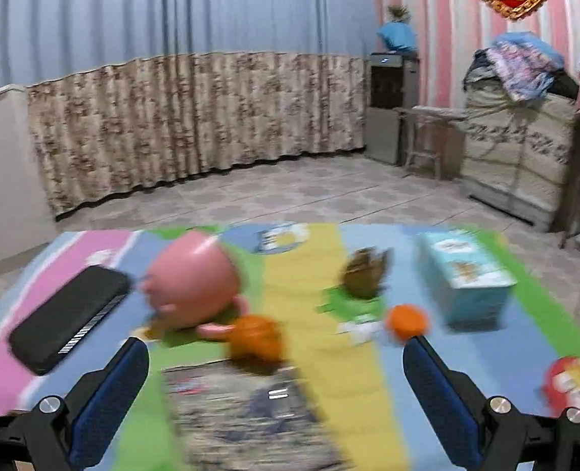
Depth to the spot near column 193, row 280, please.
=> Somewhere near 24.1 centimeters.
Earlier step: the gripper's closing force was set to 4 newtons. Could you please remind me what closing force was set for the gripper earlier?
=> The gripper's closing force was set to 4 newtons.
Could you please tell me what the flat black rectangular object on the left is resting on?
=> The flat black rectangular object is on the colourful striped table covering.
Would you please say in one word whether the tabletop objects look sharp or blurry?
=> Blurry
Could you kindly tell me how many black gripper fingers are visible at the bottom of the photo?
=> Two gripper fingers
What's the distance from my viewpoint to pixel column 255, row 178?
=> Maybe 225.0 centimeters.
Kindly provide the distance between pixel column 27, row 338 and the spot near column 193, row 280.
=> About 18.6 centimeters.
